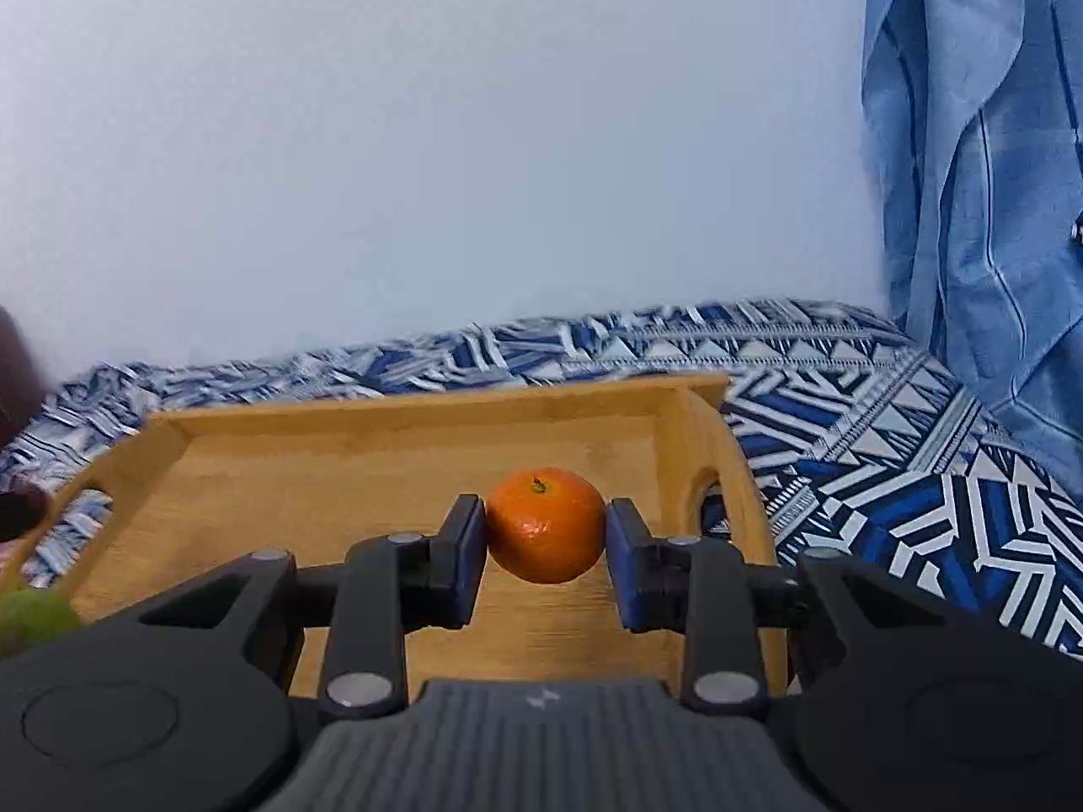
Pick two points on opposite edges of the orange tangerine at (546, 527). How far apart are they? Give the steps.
Physical span ≈ 2.6 cm
Edges: (543, 468), (550, 585)
Span in pixels = sqrt((550 - 543)^2 + (585 - 468)^2) = 117 px
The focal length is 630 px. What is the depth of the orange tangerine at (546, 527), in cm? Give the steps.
Depth = focal length * physical span / span in pixels = 630 * 2.6 / 117 = 14.0 cm
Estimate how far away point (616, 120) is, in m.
0.47
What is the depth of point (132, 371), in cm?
52.9
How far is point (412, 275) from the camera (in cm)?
52.7
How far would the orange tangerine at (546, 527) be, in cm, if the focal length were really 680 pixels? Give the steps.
Depth = focal length * physical span / span in pixels = 680 * 2.6 / 117 = 15.1 cm
